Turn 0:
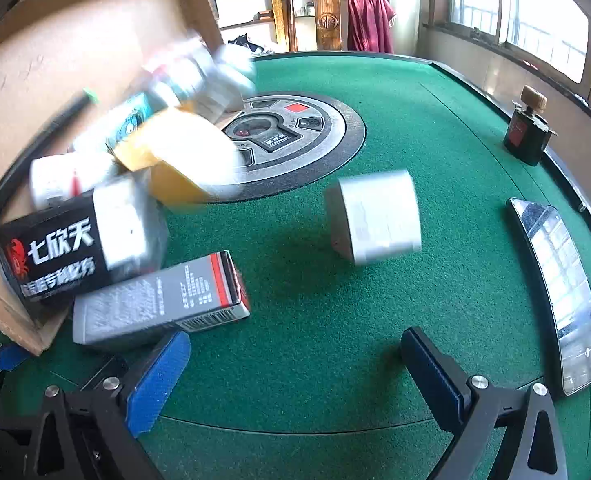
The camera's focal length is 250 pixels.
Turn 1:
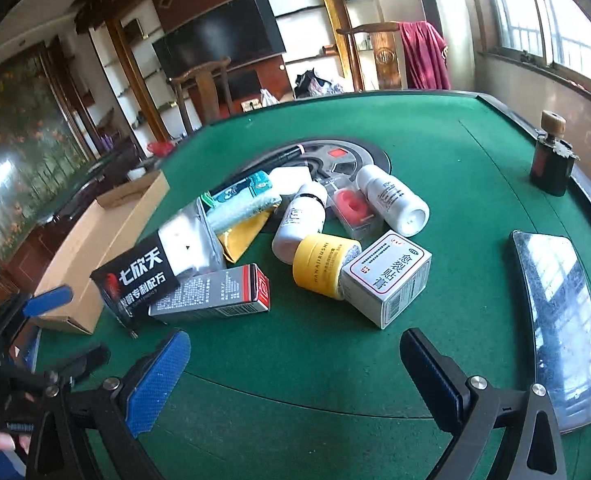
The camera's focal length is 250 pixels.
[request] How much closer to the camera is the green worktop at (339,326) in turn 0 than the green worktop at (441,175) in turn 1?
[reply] 125 mm
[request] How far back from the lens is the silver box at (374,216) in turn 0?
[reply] 107 mm
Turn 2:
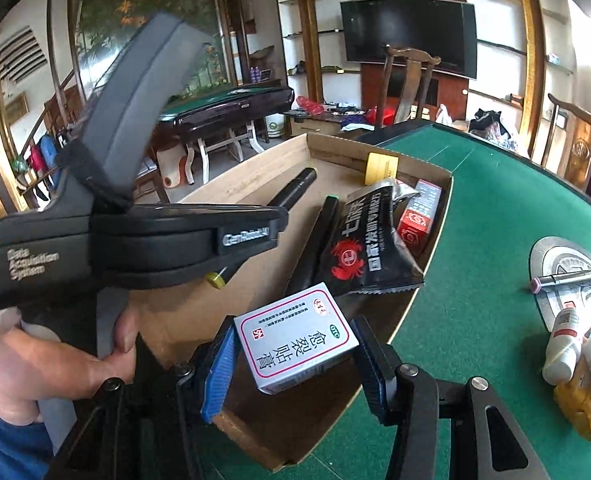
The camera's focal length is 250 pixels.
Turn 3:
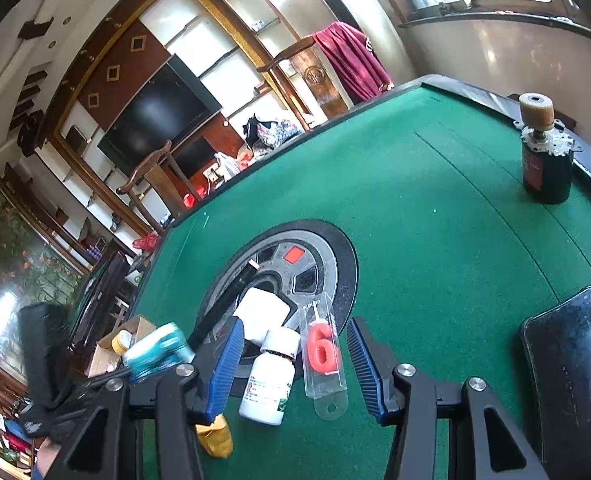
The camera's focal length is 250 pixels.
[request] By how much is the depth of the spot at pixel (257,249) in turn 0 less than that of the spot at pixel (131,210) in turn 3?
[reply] 2355 mm
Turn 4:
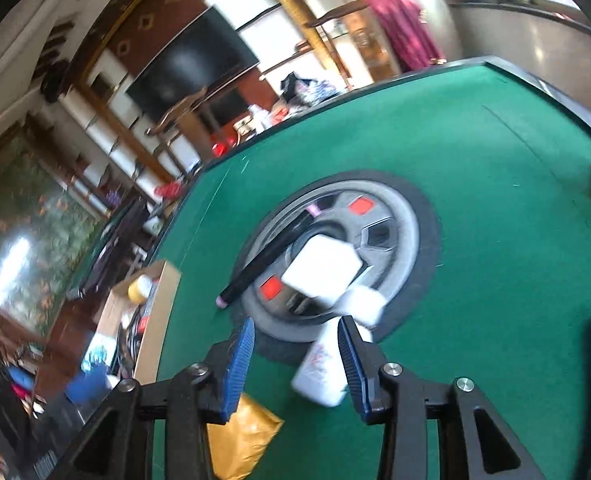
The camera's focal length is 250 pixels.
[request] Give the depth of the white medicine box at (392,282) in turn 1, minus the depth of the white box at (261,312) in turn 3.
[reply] -97 mm
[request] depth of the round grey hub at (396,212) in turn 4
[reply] 224 mm
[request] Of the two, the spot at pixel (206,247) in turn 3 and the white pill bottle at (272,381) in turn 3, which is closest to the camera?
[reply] the white pill bottle at (272,381) in turn 3
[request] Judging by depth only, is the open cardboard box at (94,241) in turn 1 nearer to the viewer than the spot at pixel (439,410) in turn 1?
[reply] no
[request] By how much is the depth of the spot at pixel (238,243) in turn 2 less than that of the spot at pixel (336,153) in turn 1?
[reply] 253 mm
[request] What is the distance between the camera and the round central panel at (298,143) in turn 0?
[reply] 221 mm
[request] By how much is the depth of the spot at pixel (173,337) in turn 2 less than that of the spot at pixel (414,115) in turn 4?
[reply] 168 mm
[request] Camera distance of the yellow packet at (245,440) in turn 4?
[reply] 134 mm
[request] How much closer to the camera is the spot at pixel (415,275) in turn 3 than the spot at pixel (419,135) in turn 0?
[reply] 35 mm
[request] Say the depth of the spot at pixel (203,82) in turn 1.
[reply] 957 mm
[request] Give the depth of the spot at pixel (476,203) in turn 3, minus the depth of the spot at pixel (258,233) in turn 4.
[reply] -129 mm
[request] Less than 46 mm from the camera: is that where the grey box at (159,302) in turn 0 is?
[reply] no
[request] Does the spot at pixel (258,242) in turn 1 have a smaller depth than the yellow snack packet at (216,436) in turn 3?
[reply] no
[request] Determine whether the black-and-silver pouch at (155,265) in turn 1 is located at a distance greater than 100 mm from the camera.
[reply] yes
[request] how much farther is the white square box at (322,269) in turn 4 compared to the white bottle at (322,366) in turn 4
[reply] 61 mm
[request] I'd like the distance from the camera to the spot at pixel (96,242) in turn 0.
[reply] 94 mm
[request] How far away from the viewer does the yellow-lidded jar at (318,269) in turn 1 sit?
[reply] 152 mm
